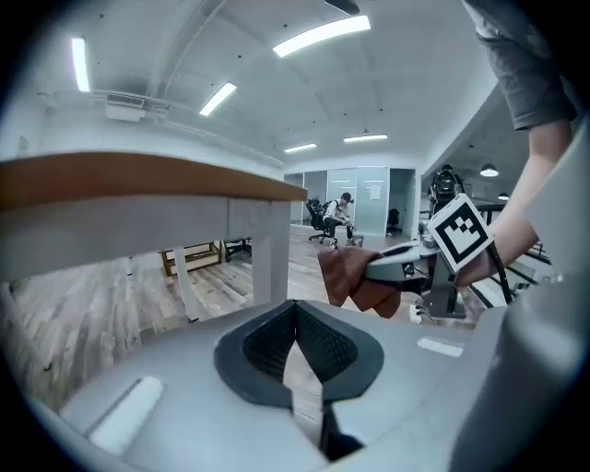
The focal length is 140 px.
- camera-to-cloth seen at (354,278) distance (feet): 0.7
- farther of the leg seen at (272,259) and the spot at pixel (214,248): spot at pixel (214,248)
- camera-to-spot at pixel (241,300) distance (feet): 3.3
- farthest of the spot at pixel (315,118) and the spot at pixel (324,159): spot at pixel (324,159)
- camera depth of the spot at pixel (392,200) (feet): 15.0
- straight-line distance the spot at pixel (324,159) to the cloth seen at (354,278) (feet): 19.0
